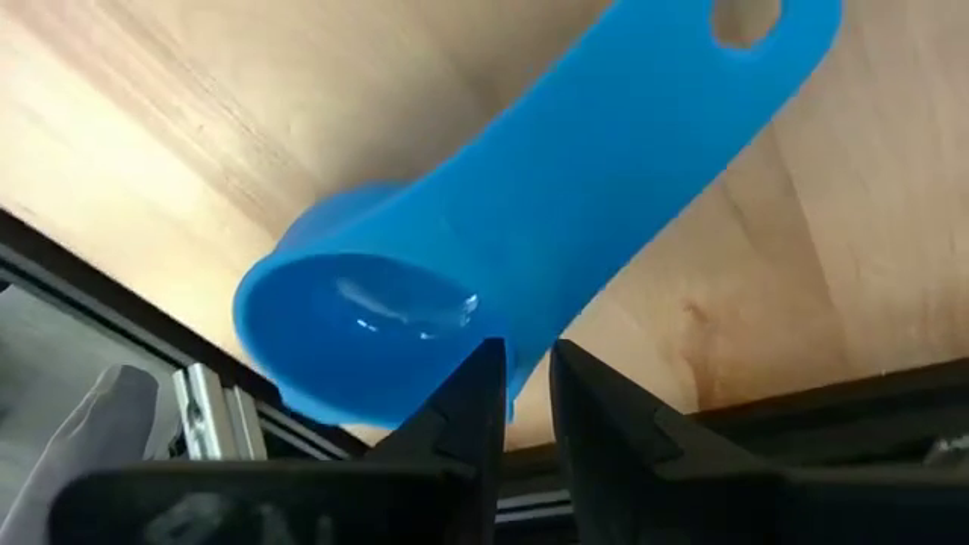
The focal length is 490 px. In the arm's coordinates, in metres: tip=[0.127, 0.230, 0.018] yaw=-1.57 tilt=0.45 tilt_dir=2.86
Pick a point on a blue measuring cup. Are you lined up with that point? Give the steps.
Blue measuring cup: at (500, 242)
Going straight down, the gripper lands at: (538, 247)
Gap right in the picture ≈ -0.008 m
Gap up in the picture ≈ 0.027 m
Picture right, in the arm's axes = (cos(yaw), sin(yaw)) = (cos(-1.57), sin(-1.57)) = (0.001, -1.000)
Picture up, in the arm's axes = (-sin(yaw), cos(yaw)) = (1.000, 0.001)
Move = gap right * picture right + gap up * picture up = -0.008 * (0.001, -1.000) + 0.027 * (1.000, 0.001) = (0.027, 0.008) m
Target = tip + move = (0.127, 0.230) + (0.027, 0.008) = (0.154, 0.238) m
Distance to move = sqrt(0.027^2 + 0.008^2) = 0.028 m
Lined up (within 0.02 m)? 0.028 >= 0.02, so no
